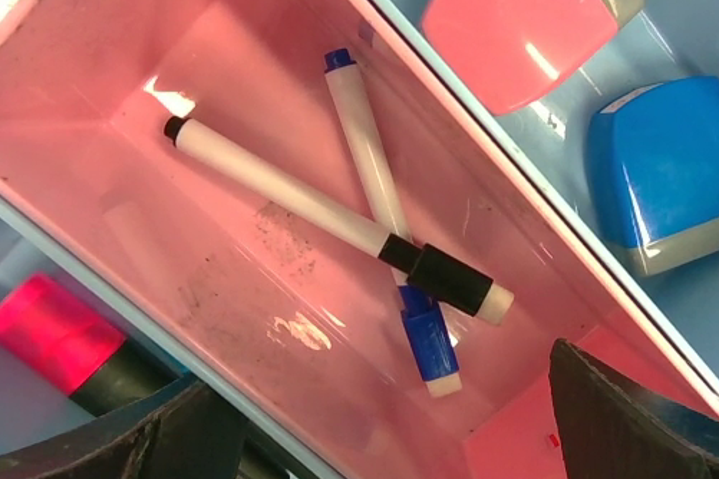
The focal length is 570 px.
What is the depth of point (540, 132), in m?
0.18
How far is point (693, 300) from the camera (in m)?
0.19
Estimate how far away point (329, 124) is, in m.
0.17
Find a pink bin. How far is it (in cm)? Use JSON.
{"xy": [129, 33], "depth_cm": 13.4}
